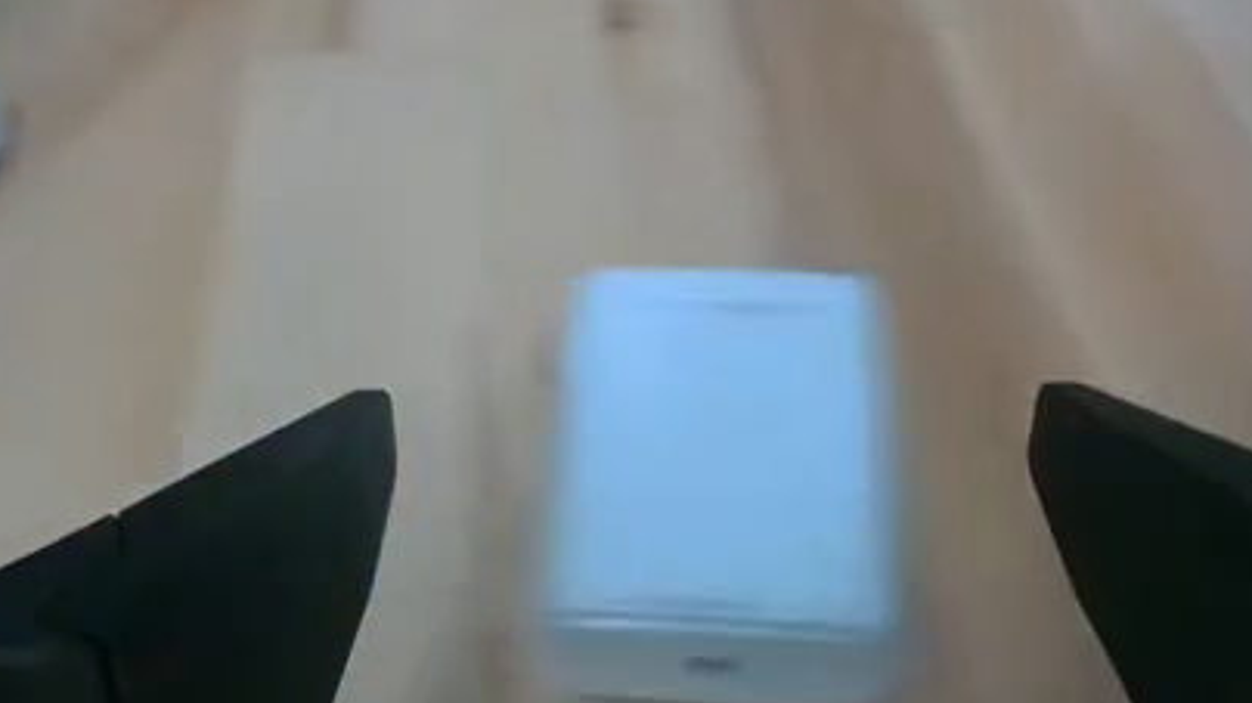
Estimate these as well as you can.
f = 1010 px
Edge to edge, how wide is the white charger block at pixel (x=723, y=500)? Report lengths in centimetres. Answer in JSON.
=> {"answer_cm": 3.6}
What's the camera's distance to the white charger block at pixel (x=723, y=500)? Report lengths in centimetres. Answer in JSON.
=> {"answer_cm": 10.4}
